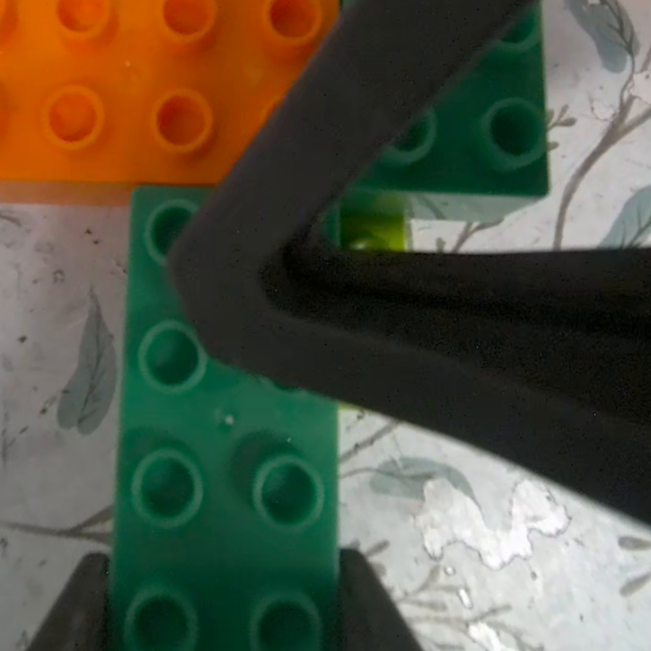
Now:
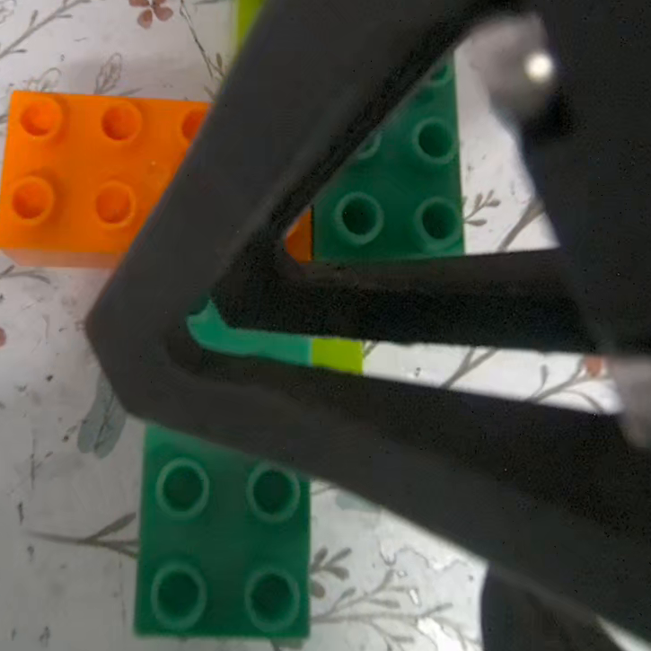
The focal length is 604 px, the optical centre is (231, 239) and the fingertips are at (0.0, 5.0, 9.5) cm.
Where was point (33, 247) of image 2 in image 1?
out of view
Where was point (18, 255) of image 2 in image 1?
out of view
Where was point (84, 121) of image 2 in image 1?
[35, 9]
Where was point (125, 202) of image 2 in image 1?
[89, 113]
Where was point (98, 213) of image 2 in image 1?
[53, 128]
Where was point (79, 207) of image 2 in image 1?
[28, 121]
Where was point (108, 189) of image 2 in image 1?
[66, 97]
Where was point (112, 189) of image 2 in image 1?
[72, 96]
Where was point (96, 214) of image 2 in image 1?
[51, 129]
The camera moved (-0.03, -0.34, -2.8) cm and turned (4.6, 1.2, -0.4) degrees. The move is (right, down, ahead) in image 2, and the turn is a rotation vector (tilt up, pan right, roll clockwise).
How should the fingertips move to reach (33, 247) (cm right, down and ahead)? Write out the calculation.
In image 1: out of view, so can't triangulate
Depth by eye ≈ 12.1 cm
Right of the camera = (x - centre x) · depth / focal length = (33 - 231) · 12.1 / 604 = -4.0 cm
Down from the camera = (y - centre y) · depth / focal length = (247 - 239) · 12.1 / 604 = 0.2 cm
Offset = (right, down, depth) - fingertips = (-4.0, 0.2, 12.1) - (0.0, 5.0, 9.5) = (-4.0, -4.8, 2.6) cm
Would the fingertips close on that exact spot? no
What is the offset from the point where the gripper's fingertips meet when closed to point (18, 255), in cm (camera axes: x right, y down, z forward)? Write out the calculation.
In image 1: out of view, so can't triangulate
Depth by eye ≈ 12.8 cm
Right of the camera = (x - centre x) · depth / focal length = (18 - 231) · 12.8 / 604 = -4.5 cm
Down from the camera = (y - centre y) · depth / focal length = (255 - 239) · 12.8 / 604 = 0.3 cm
Offset = (right, down, depth) - fingertips = (-4.5, 0.3, 12.8) - (0.0, 5.0, 9.5) = (-4.5, -4.7, 3.3) cm
Would the fingertips close on that exact spot? no
